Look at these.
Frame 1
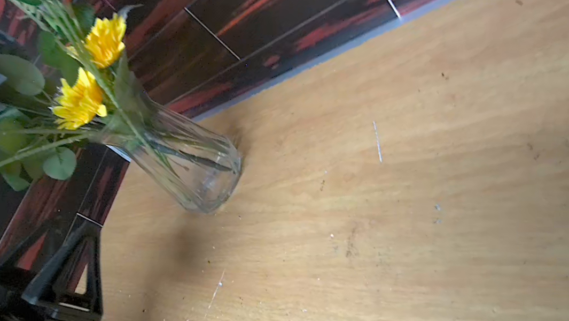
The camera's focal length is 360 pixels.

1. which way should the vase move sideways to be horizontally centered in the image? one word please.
right
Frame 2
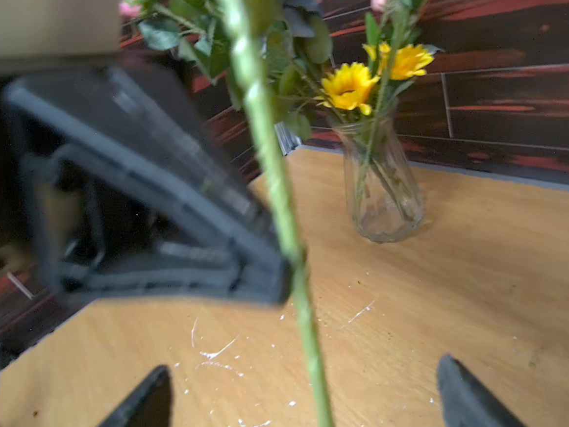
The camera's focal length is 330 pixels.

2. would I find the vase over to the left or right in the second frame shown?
right
